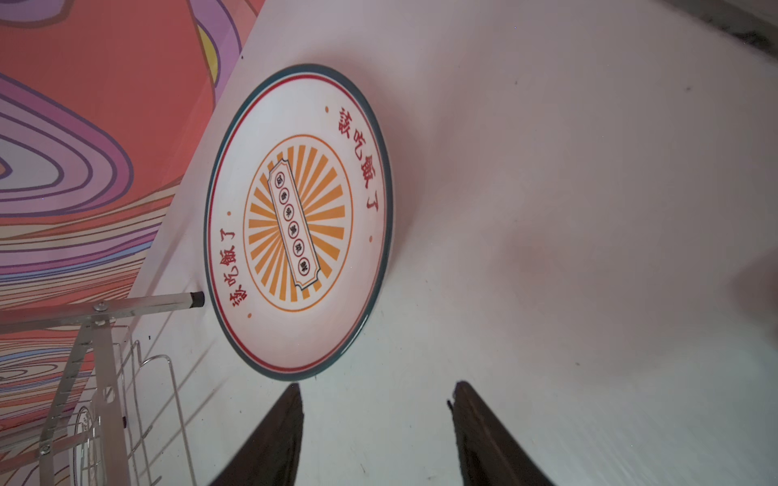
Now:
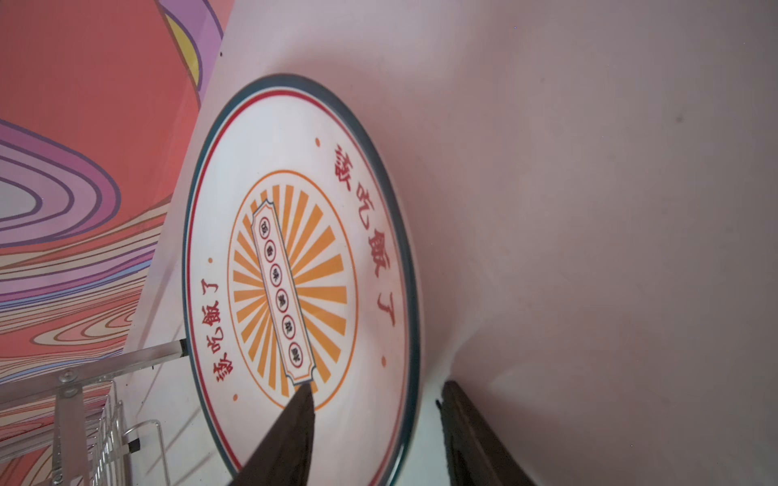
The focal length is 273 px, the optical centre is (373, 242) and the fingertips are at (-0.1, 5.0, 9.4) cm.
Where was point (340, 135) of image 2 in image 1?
[345, 99]
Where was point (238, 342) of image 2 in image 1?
[251, 275]
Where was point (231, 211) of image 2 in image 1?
[249, 173]
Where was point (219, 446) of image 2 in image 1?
[239, 350]
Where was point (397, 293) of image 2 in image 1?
[380, 186]
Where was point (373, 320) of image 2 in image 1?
[363, 217]
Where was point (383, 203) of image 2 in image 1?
[372, 136]
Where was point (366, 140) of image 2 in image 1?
[363, 99]
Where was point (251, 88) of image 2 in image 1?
[274, 77]
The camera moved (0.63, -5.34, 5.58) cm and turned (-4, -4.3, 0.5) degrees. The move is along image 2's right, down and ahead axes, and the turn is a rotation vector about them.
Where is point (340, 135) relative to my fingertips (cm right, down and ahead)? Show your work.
In image 1: (345, 99)
Lens distortion: small, but non-square pixels can throw off triangulation
Depth by eye ≈ 10.2 cm
Right of the camera ≈ -1.2 cm
Down from the camera ≈ -3.7 cm
From the fingertips = (right, down, depth) - fingertips = (-1.2, -3.7, 10.2) - (-0.1, 5.0, 9.4) = (-1.1, -8.7, 0.8) cm
Would closing now pinch that exact spot? no
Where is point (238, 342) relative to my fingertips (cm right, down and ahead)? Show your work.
In image 1: (251, 275)
Lens distortion: small
Corrected for the turn = (251, 275) rotated by (4, 4.3, -0.5) degrees = (276, 256)
Parallax in y = 256 - 342 = -86 px
Pixels from centre = 256 - 242 = 14 px
Depth = (focal length * move down - pixels from centre * move ahead) / parallax = (273 * (-5.34) - 14 * 5.58) / (-86) = (-1457.82 - 78.12) / (-86) = -1535.94 / (-86) = 17.9 cm
Right of the camera ≈ -8.8 cm
Down from the camera ≈ 6.2 cm
From the fingertips = (right, down, depth) - fingertips = (-8.8, 6.2, 17.9) - (-0.1, 5.0, 9.4) = (-8.7, 1.2, 8.5) cm
Would closing now pinch that exact spot? no
